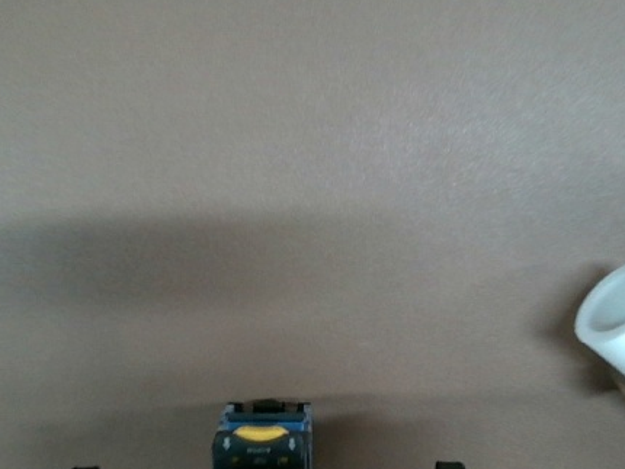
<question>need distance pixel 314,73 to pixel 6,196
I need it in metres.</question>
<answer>Around 0.118 metres, point to point.</answer>
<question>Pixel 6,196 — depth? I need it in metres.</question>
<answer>I'd say 0.199 metres.</answer>
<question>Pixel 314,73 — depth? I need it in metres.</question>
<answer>0.199 metres or so.</answer>
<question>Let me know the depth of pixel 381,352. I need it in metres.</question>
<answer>Around 0.206 metres.</answer>
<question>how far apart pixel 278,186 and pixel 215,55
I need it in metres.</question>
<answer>0.050 metres or so.</answer>
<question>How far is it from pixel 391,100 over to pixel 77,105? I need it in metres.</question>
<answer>roughly 0.110 metres</answer>
